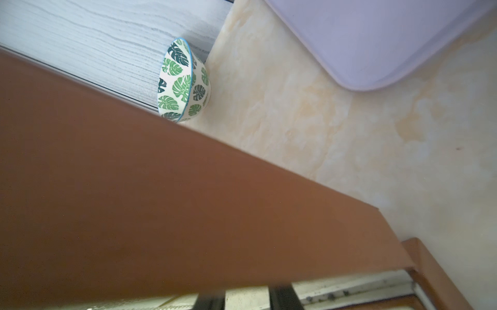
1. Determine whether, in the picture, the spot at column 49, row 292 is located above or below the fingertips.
Below.
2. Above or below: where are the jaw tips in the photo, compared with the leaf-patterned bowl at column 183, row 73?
Below.
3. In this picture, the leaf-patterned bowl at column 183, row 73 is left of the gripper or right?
Left.
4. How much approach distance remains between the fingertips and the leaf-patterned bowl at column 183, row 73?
10.8 inches.
